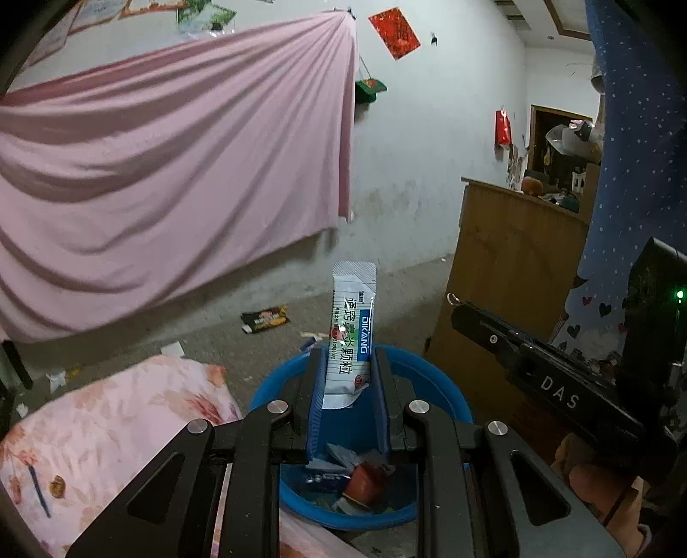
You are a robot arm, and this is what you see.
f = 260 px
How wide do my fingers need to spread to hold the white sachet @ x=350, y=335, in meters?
0.020 meters
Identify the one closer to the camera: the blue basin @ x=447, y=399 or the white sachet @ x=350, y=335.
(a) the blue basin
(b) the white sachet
b
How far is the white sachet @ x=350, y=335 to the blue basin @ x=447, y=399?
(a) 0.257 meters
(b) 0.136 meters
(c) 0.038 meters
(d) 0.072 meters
a
